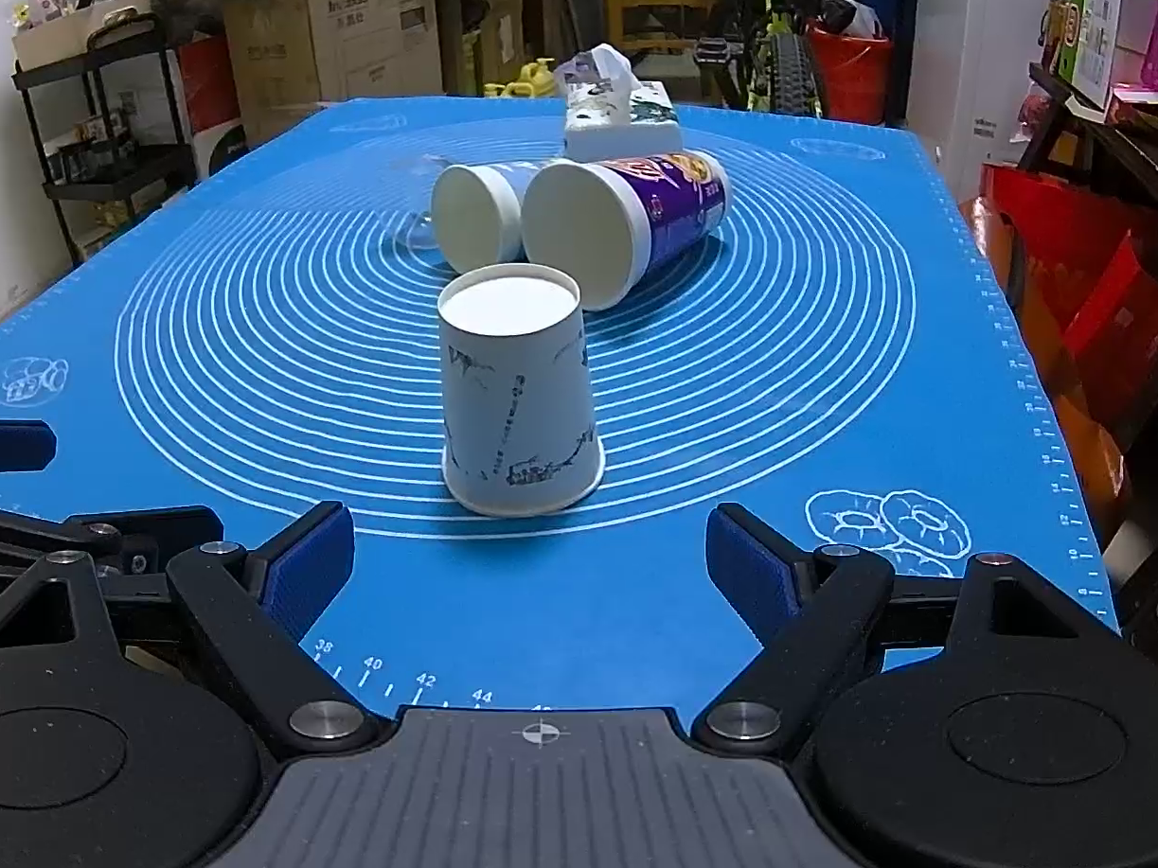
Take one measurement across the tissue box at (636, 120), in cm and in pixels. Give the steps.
Actual size: about 8.6 cm
Opposite edges: (565, 123), (677, 119)
Size in the image = sqrt((677 - 565)^2 + (123 - 119)^2) = 112 px
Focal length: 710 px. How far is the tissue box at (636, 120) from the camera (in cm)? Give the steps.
Depth = focal length * actual size / size in the image = 710 * 8.6 / 112 = 54.5 cm
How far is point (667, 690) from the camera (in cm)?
20.4
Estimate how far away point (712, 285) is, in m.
0.407
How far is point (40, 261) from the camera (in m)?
1.290
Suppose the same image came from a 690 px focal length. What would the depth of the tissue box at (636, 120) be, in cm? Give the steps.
Depth = focal length * actual size / size in the image = 690 * 8.6 / 112 = 53.0 cm
